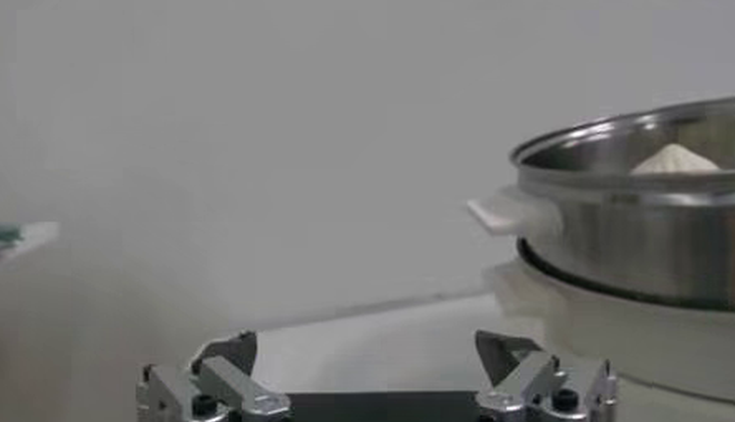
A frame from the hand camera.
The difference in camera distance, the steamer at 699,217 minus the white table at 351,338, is -38.4 cm.
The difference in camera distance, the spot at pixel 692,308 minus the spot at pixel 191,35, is -37.0 cm.
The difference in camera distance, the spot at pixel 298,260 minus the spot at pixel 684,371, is 41.8 cm.
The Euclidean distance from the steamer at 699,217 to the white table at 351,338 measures 45.0 cm.
